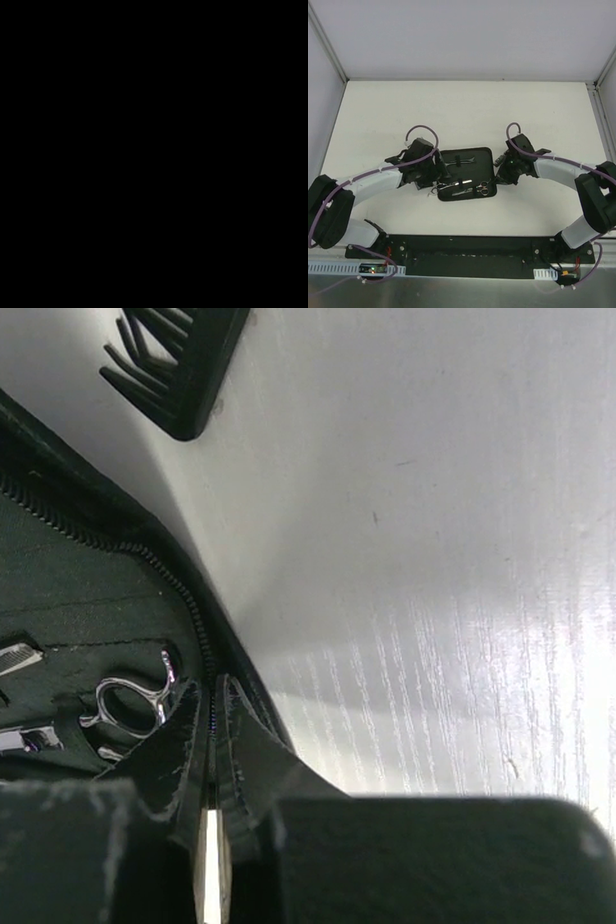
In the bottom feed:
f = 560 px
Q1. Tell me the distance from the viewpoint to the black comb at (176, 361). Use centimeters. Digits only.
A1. 10.0

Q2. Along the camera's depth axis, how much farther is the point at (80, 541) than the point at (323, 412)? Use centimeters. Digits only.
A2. 3.1

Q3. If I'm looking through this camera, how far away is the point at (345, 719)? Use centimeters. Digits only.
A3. 14.5

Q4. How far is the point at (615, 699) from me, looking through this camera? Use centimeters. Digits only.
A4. 11.3

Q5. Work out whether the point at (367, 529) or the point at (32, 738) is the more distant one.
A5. point at (32, 738)

